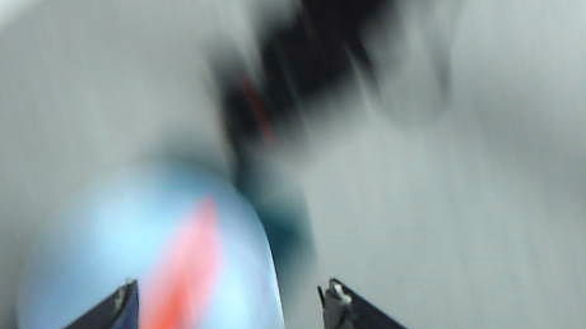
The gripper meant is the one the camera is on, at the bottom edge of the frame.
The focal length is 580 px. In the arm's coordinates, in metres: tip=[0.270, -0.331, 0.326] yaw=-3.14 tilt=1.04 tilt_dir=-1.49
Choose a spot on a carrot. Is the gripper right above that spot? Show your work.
Carrot: at (178, 304)
Where the gripper would land: below the image
Offset right in the image ≈ -0.081 m
Offset up in the image ≈ 0.159 m
Image right, in the arm's axes = (cos(yaw), sin(yaw)) = (cos(-3.14), sin(-3.14)) = (-1.000, -0.002)
Image up, in the arm's axes = (-sin(yaw), cos(yaw)) = (0.002, -1.000)
Move = offset right × image right + offset up × image up = -0.081 × (-1.000, -0.002) + 0.159 × (0.002, -1.000) = (0.081, -0.159) m
Goal = tip + move = (0.270, -0.331) + (0.081, -0.159) = (0.351, -0.490) m
Distance to move = √(0.081² + (-0.159)²) = 0.178 m
Lined up (within 0.02 m)? 0.178 ≥ 0.02, so no
